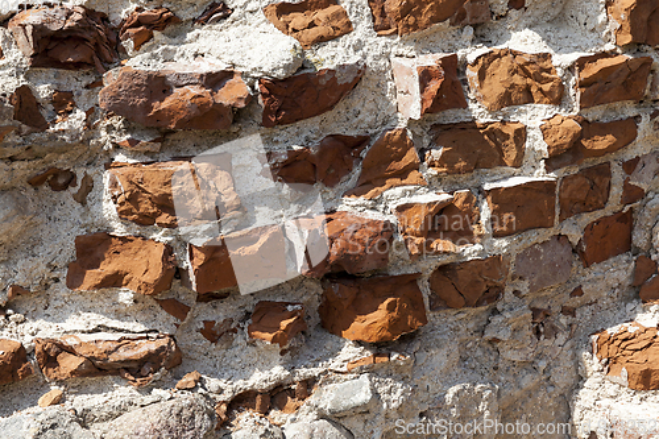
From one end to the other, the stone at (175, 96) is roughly 0.24 metres.
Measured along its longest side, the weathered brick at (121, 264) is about 0.18 metres.
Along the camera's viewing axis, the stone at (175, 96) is 1.27 metres out.
